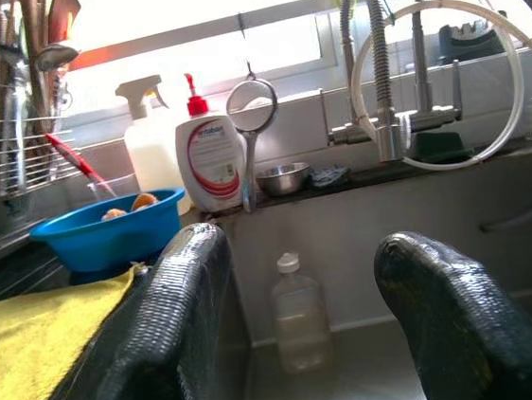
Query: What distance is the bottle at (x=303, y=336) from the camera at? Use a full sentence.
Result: Measured from the camera, the bottle at (x=303, y=336) is 52.4 centimeters away.
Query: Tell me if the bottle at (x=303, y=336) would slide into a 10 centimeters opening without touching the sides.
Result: yes
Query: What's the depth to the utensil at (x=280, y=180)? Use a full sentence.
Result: The utensil at (x=280, y=180) is at a depth of 53.7 centimeters.
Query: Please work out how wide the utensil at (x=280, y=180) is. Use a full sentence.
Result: Width-wise, the utensil at (x=280, y=180) comes in at 7.5 centimeters.
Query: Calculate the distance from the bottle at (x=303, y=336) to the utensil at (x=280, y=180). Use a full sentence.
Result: The real-world distance between the bottle at (x=303, y=336) and the utensil at (x=280, y=180) is approximately 21.9 centimeters.
